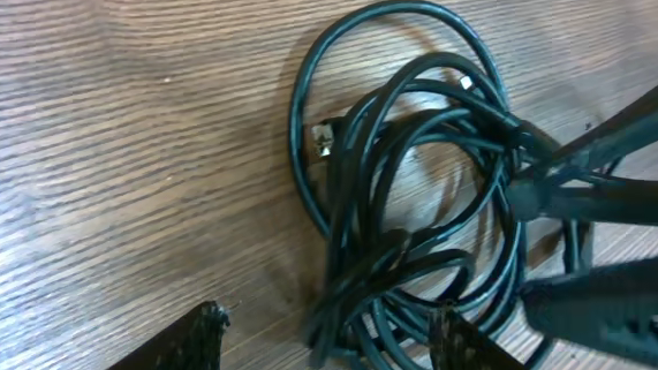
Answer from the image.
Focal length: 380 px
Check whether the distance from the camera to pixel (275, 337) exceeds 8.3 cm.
Yes
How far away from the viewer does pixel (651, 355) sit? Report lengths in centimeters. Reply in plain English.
Depth: 8.5 cm.
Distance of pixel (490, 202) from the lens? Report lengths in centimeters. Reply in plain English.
About 19.6 cm from the camera.
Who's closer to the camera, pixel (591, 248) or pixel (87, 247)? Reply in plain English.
It's pixel (87, 247).
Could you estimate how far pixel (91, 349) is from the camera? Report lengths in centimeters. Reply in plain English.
It's 11.4 cm away.
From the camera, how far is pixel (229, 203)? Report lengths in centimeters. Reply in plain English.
I'd estimate 13.4 cm.
